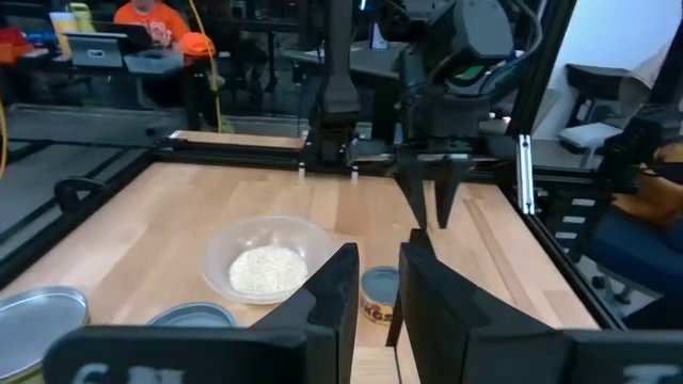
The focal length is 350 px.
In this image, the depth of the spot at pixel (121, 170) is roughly 62.7 cm.
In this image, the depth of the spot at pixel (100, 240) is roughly 49.0 cm.
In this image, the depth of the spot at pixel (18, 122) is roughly 305.3 cm.
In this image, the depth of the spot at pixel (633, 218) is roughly 117.0 cm.
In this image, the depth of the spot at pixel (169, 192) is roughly 61.4 cm.
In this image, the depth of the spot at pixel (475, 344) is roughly 5.6 cm.
